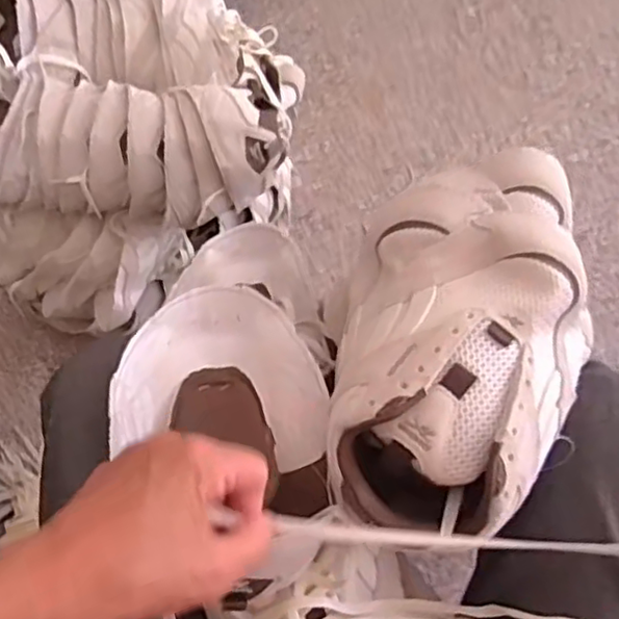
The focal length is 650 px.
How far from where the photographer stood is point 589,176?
42.66 inches

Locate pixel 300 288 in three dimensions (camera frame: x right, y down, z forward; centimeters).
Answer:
(-1.0, -1.7, 58.3)

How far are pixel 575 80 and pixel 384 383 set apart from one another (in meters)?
1.01

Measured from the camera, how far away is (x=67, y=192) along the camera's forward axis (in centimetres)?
70.1

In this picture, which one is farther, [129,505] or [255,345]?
[255,345]

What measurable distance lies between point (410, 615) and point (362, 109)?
2.919ft

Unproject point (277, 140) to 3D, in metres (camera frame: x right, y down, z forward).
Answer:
(-0.035, -0.173, 0.688)

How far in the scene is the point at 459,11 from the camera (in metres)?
1.23

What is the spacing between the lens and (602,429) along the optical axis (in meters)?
0.45

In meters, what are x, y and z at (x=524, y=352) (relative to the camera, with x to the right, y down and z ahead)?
(0.127, 0.026, 0.401)

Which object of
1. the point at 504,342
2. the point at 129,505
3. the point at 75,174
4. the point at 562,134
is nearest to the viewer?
the point at 129,505

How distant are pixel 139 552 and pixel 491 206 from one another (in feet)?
1.00

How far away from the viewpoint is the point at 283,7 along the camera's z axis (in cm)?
125.3

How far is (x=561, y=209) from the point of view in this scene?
1.469 ft

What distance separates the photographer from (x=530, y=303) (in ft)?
1.33

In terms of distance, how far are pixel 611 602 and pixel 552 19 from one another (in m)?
1.10

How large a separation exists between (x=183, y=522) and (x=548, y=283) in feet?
0.85

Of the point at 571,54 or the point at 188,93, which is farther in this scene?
the point at 571,54

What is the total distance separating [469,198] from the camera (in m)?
0.44

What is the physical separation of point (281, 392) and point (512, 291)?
16.6 cm

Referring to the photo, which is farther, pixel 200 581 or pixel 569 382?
pixel 569 382

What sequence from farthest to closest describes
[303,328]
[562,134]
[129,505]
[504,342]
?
[562,134] > [303,328] > [504,342] > [129,505]

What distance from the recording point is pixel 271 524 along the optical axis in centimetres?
32.5
